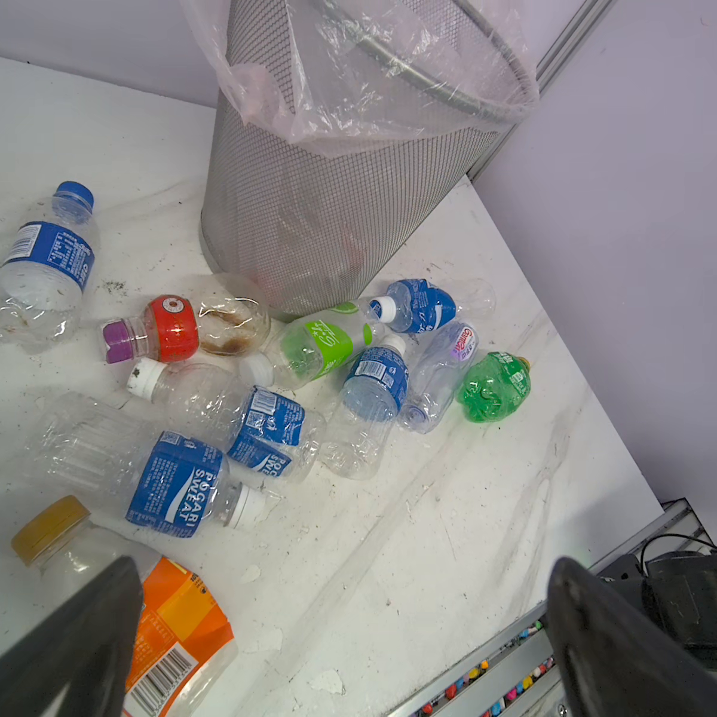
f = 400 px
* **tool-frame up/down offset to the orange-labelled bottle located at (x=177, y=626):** down by 18.8 centimeters
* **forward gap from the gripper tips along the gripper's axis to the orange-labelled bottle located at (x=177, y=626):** 10.5 centimeters
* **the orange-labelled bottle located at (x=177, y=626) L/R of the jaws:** left
